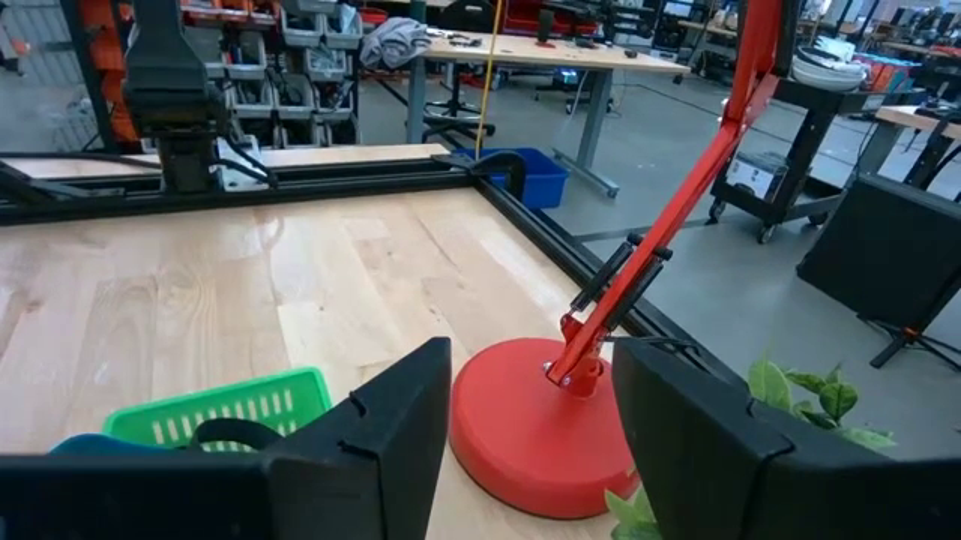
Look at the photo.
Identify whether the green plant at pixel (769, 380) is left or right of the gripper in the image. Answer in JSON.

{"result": "right"}

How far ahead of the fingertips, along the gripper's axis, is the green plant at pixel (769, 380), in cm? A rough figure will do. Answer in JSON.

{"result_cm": 7}

